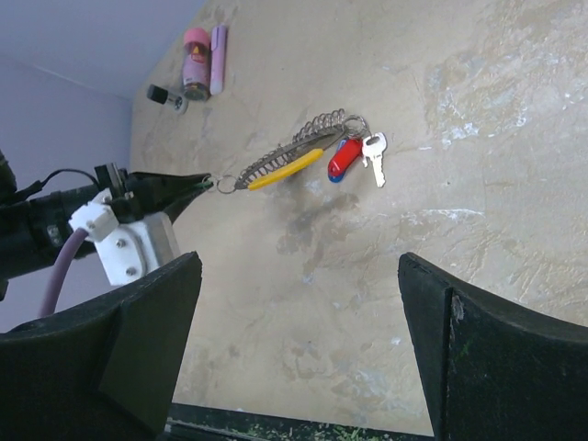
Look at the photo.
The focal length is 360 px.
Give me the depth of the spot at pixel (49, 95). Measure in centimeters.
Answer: The spot at pixel (49, 95) is at a depth of 81 cm.
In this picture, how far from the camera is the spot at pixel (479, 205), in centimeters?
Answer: The depth of the spot at pixel (479, 205) is 27 cm.
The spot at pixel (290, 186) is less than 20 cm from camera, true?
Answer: No
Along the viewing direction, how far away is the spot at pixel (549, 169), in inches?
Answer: Seen from the camera, the spot at pixel (549, 169) lies at a depth of 9 in.
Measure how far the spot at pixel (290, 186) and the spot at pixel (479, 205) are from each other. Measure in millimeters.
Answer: The straight-line distance between the spot at pixel (290, 186) and the spot at pixel (479, 205) is 216 mm.
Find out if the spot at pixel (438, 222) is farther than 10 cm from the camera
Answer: Yes
